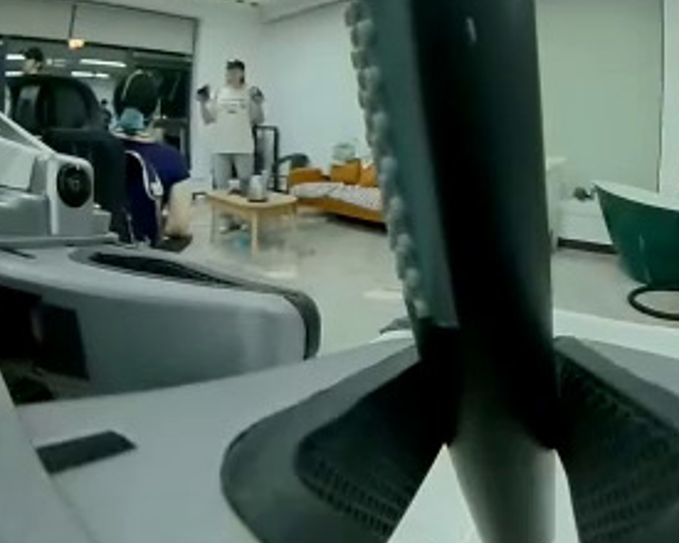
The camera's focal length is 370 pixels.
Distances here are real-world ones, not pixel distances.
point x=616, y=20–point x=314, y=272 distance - 3.33 metres.
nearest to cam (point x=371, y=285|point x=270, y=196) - Point x=371, y=285.
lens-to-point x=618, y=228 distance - 2.14 metres.
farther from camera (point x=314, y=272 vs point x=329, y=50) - Point x=329, y=50.
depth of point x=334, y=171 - 4.53 metres.
